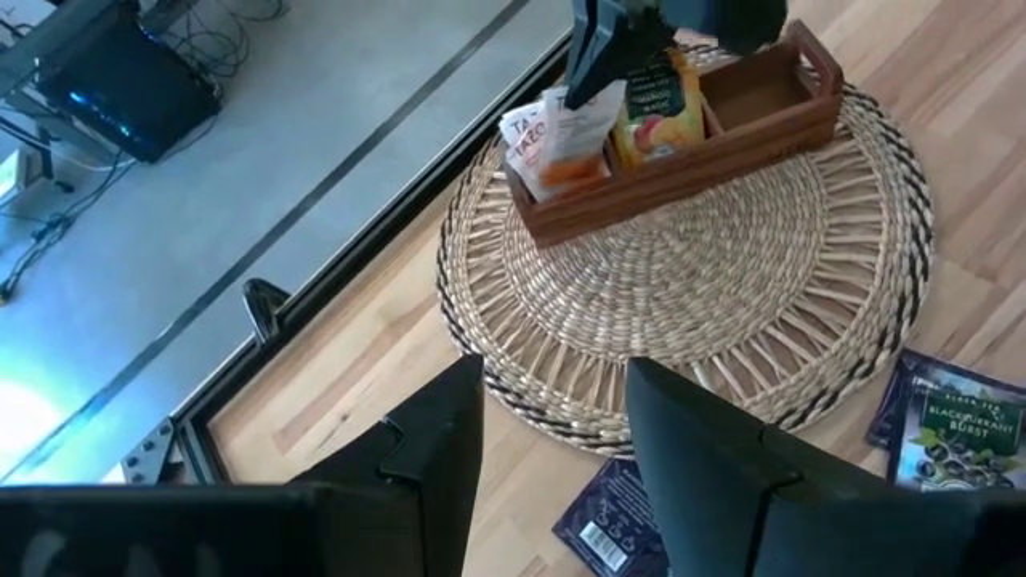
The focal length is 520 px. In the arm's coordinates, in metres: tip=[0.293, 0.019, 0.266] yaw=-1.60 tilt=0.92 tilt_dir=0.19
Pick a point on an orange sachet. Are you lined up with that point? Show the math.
Orange sachet: pixel (658, 111)
Spot straight below the gripper: (652, 527)
Offset right in the picture: about 0.046 m
Offset up in the picture: about 0.264 m
Picture right, in the arm's axes = (cos(yaw), sin(yaw)) = (cos(-1.60), sin(-1.60)) = (-0.029, -1.000)
Picture up, in the arm's axes = (-sin(yaw), cos(yaw)) = (1.000, -0.029)
Move = offset right * picture right + offset up * picture up = 0.046 * (-0.029, -1.000) + 0.264 * (1.000, -0.029) = (0.263, -0.054) m
Target = tip + move = (0.293, 0.019) + (0.263, -0.054) = (0.556, -0.035) m
Length of the move = sqrt(0.263^2 + (-0.054)^2) = 0.268 m
Lined up (within 0.02 m)? 0.268 >= 0.02, so no
